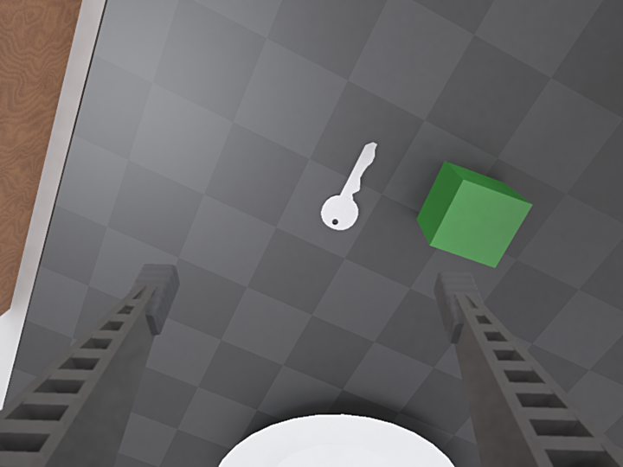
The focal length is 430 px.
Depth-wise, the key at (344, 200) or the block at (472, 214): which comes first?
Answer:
the block
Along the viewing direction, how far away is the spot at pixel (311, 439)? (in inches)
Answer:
12 in
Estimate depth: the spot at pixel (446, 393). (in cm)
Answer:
30 cm
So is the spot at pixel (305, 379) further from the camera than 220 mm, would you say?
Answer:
yes
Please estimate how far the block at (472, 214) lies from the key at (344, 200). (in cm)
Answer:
7 cm
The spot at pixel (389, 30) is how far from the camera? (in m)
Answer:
0.21 m
